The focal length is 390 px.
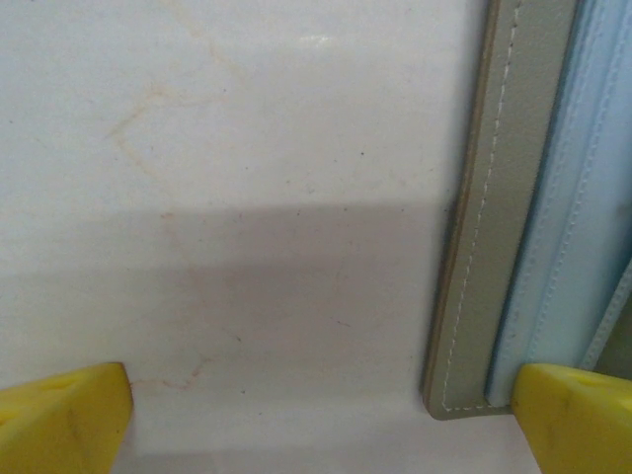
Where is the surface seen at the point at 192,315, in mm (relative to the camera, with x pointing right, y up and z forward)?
(-27, -17, 85)

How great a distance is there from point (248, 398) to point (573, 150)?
8.8cm

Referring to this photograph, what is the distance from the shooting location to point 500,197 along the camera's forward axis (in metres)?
0.076

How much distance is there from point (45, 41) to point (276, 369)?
0.079 meters

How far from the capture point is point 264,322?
0.087 m

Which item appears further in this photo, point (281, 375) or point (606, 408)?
point (281, 375)

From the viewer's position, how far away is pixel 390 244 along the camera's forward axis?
0.081m

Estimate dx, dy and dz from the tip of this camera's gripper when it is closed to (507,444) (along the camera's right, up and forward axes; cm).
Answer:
(4.9, -2.0, 0.8)

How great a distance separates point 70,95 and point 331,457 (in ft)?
0.333

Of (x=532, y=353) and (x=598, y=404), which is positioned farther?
(x=532, y=353)

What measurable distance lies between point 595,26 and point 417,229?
4.6cm

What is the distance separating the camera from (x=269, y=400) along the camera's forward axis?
94 mm

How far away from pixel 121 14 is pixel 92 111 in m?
0.018

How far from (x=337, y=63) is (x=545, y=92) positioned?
3.9 cm

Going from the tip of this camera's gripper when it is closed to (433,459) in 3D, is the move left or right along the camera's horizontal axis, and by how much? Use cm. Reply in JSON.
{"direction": "right", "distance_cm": 2.9}

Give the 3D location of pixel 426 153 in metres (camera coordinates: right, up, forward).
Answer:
(0.021, 0.016, 0.075)

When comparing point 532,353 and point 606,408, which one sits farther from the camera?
point 532,353

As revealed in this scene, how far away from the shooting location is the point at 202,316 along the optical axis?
0.281 ft

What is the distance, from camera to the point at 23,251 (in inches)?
3.11

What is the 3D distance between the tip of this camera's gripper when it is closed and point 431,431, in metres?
0.032

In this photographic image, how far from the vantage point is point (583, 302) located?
0.083 m

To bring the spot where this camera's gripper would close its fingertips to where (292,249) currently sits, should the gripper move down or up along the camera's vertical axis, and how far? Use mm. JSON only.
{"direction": "up", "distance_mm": 32}

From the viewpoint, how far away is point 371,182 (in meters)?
0.077

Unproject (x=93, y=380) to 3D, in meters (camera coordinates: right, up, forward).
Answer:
(-0.047, -0.030, 0.081)

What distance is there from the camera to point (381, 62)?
7.0 centimetres
